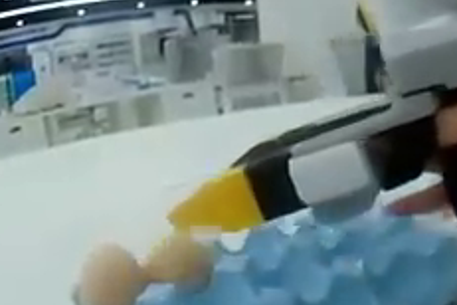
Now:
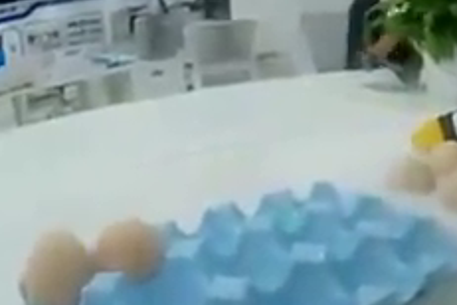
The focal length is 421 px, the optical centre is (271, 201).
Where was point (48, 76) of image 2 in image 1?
[78, 96]
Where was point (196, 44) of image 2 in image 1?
[225, 67]
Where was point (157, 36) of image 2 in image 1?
[186, 59]
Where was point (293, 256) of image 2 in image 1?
[334, 270]
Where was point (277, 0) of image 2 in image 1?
[305, 24]
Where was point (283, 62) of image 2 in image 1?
[313, 85]
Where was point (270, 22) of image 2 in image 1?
[298, 45]
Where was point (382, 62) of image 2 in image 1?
hidden
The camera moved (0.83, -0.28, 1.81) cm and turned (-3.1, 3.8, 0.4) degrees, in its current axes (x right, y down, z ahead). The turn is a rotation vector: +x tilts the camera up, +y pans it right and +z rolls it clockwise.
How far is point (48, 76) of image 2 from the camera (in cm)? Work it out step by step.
Same point in image 1: (78, 96)
Lens distortion: too large to triangulate
Depth by eye ≈ 263.8 cm
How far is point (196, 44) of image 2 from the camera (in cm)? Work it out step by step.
Same point in image 1: (225, 67)
Lens distortion: too large to triangulate
Depth by eye ≈ 299.7 cm
